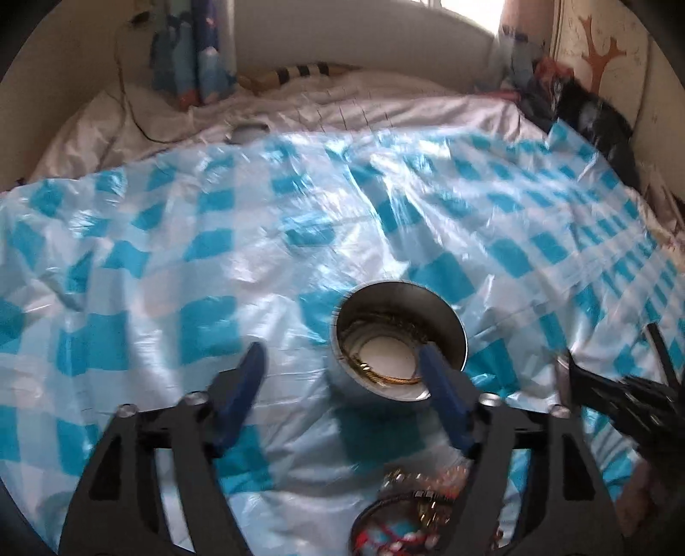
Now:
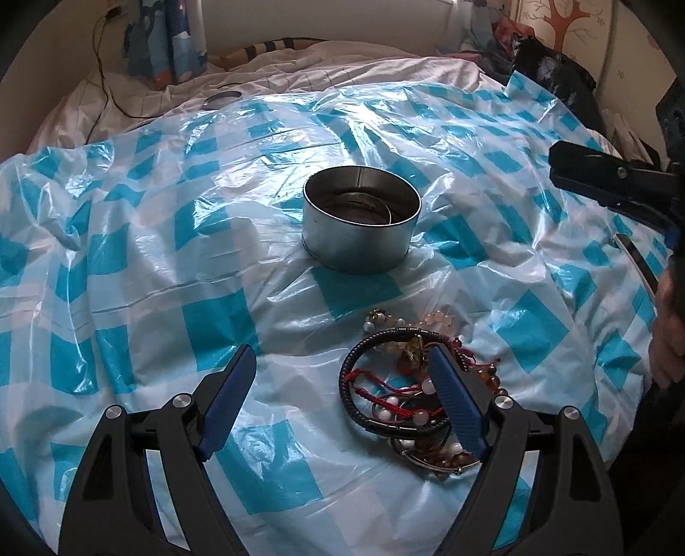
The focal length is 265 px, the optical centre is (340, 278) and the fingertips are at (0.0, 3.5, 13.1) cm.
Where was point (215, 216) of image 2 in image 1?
[225, 326]
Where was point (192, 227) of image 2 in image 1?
[198, 339]
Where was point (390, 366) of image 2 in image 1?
[399, 513]
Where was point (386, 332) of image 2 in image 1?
[402, 497]
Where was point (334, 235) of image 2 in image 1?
[359, 389]
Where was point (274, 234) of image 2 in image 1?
[292, 363]
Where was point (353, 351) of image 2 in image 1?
[367, 512]
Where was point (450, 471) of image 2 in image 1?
out of view
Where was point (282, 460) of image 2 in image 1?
out of view
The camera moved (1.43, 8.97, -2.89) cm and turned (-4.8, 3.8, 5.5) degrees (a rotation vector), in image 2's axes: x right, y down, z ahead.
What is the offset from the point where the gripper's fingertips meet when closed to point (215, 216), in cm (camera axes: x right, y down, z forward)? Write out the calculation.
Match in image 1: (225, 326)
Lens distortion: too large to triangulate
Estimated depth ≈ 22.0 cm
Right of the camera ≈ -11.5 cm
Down from the camera ≈ -5.8 cm
From the fingertips = (right, down, depth) - fingertips = (-11.5, -5.8, 22.0) - (0.0, 3.5, 13.1) = (-11.5, -9.3, 8.9) cm
Between the fingers? no
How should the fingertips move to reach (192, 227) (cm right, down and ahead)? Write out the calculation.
Match in image 1: (198, 339)
Lens distortion: too large to triangulate
Estimated depth ≈ 21.0 cm
Right of the camera ≈ -13.4 cm
Down from the camera ≈ -4.7 cm
From the fingertips = (right, down, depth) - fingertips = (-13.4, -4.7, 21.0) - (0.0, 3.5, 13.1) = (-13.4, -8.2, 7.9) cm
Between the fingers? no
